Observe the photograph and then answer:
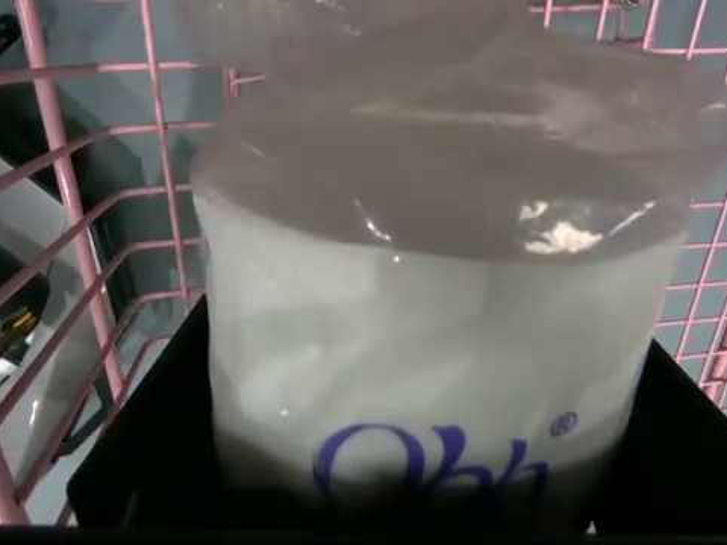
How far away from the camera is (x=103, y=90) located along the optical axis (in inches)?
27.89

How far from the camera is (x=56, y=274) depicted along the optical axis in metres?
0.581

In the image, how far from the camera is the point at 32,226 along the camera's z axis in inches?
21.61

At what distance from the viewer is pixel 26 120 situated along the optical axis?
0.667 metres
